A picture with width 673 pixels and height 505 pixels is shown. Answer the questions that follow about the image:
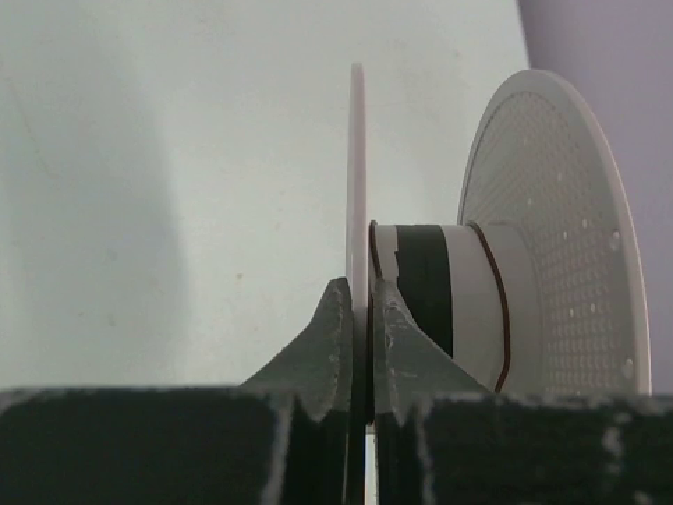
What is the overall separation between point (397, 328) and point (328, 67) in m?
0.48

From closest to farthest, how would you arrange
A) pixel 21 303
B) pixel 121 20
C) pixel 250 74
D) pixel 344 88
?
pixel 21 303
pixel 121 20
pixel 250 74
pixel 344 88

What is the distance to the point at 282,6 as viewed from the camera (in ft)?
1.68

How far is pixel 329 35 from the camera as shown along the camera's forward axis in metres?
0.55

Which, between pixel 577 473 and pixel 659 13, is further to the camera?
pixel 659 13

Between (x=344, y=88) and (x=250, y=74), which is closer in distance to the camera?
(x=250, y=74)

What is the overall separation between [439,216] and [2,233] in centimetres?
42.4

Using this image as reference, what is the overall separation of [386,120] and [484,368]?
447 mm

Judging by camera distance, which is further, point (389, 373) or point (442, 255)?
point (442, 255)

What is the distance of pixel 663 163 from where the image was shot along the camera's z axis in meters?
0.73

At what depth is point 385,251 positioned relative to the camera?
189 mm

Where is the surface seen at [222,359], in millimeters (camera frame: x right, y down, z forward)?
(-91, 84, 445)

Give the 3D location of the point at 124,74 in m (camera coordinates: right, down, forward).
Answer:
(-0.161, -0.136, 0.417)

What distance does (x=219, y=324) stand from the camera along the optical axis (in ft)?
1.47

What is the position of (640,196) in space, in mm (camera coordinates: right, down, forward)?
(440, -82, 757)

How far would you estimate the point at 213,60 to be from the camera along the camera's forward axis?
464 millimetres

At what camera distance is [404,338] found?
0.338 feet

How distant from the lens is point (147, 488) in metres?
0.03

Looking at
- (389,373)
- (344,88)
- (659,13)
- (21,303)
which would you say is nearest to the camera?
(389,373)

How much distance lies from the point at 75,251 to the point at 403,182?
1.096 ft

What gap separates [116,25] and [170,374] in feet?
0.88

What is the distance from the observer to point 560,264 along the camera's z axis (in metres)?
0.16

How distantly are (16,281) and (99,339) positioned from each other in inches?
2.58
